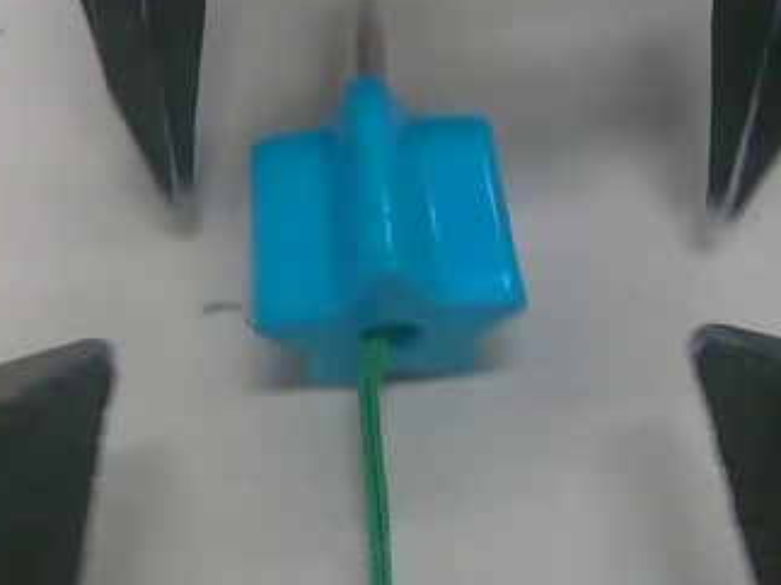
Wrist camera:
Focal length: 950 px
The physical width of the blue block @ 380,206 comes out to 31 mm.
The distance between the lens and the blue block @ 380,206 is 108 mm.
